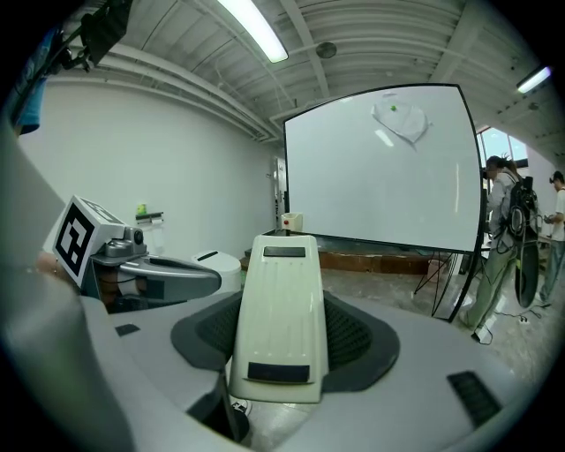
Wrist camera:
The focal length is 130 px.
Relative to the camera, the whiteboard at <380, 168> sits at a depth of 59 cm.
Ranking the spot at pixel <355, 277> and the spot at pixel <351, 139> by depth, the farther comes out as the spot at pixel <355, 277>.
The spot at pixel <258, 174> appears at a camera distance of 284 cm.
